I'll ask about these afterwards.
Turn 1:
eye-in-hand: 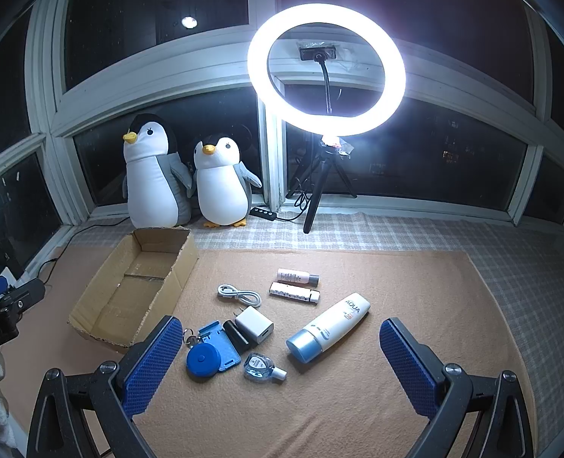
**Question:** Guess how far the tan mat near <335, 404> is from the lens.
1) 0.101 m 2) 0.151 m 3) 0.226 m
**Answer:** 3)

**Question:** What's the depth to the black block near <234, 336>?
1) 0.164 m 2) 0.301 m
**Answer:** 2)

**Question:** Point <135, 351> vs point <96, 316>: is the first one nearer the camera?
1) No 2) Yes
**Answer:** 2)

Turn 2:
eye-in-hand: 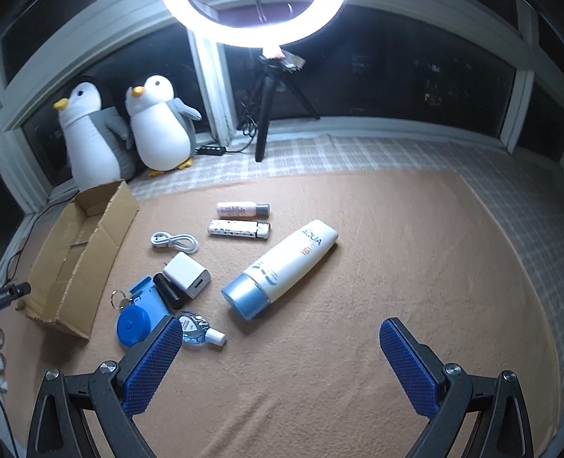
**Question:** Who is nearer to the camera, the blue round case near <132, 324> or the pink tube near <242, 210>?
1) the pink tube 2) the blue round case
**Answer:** 2)

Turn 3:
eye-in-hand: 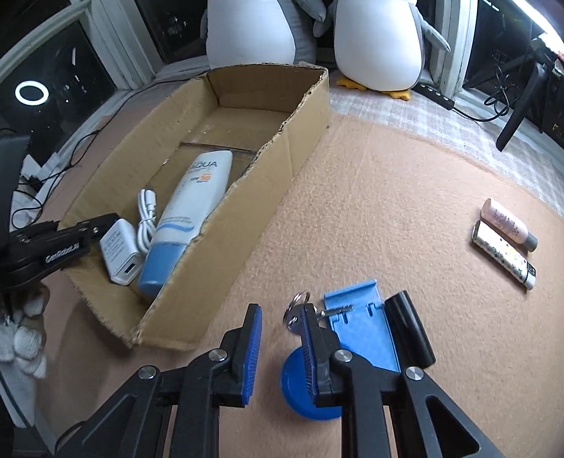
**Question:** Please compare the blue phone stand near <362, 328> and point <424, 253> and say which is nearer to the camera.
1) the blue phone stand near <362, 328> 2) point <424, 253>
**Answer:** 1)

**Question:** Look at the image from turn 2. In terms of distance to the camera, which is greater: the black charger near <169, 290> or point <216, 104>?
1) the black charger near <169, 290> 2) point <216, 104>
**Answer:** 2)

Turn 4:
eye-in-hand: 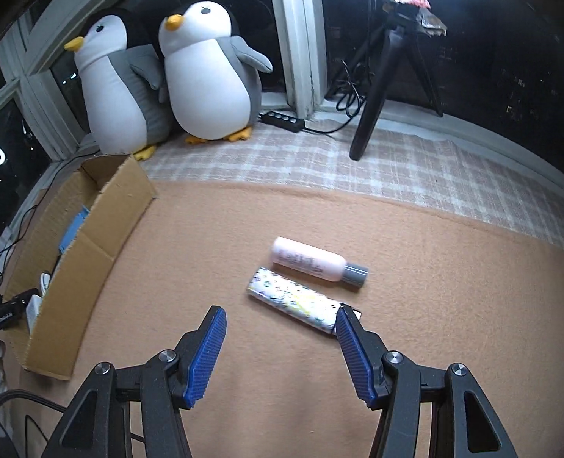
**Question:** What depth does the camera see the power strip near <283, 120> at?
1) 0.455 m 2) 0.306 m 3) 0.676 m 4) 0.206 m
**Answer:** 2)

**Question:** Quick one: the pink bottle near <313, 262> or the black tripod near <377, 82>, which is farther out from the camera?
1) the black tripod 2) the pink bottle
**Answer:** 1)

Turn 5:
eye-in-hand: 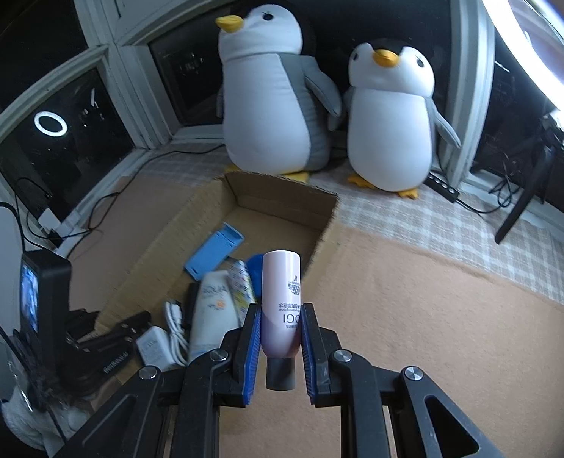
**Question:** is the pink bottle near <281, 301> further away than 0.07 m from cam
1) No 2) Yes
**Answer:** 2)

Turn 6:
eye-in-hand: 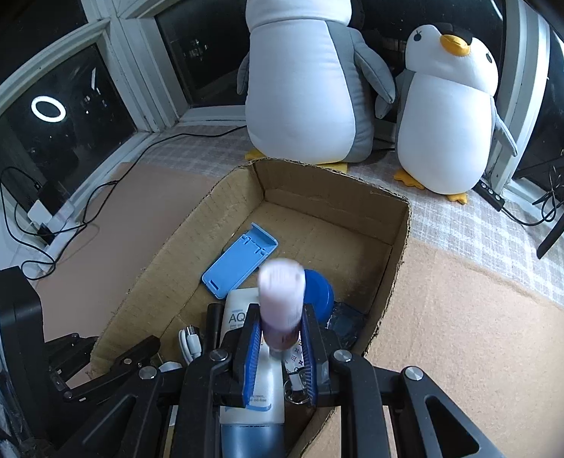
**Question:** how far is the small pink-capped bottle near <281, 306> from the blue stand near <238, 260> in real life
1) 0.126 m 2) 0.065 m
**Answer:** 1)

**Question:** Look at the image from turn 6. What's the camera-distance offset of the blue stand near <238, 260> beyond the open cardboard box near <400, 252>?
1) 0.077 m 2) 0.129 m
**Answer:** 1)

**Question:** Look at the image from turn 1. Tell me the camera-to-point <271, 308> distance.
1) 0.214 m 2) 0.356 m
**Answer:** 2)

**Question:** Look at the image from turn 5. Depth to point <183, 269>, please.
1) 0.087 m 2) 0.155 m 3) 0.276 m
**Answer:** 3)

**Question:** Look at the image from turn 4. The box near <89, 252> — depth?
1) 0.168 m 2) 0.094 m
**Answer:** 1)

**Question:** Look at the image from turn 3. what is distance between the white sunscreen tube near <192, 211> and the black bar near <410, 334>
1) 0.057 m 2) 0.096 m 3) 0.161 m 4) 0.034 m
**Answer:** 3)

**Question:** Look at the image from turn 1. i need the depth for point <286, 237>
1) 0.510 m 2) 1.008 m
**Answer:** 1)

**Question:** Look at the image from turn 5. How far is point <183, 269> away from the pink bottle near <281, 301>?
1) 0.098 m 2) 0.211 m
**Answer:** 2)

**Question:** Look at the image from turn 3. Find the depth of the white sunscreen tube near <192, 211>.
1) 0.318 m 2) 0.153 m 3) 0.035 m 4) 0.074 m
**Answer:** 2)

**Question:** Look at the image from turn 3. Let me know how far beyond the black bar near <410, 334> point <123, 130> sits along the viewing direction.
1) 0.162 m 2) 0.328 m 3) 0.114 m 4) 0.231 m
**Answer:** 4)

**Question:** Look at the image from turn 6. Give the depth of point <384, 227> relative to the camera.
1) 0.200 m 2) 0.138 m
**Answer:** 1)

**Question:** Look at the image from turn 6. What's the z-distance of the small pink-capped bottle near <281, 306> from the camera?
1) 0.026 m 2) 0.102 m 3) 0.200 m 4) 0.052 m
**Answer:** 2)

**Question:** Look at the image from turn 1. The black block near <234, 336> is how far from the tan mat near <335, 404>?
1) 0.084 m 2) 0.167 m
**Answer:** 2)

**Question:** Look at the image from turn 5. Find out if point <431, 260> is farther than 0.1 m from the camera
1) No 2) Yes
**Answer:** 2)

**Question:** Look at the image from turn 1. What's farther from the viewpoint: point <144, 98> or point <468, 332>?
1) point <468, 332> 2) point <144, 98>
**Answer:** 2)

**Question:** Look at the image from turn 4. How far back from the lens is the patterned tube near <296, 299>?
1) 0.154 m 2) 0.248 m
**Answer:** 1)

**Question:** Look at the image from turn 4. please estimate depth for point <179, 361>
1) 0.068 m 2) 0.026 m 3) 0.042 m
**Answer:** 1)

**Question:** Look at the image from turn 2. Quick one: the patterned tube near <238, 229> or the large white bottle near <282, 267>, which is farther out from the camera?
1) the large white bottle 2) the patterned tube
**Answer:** 2)

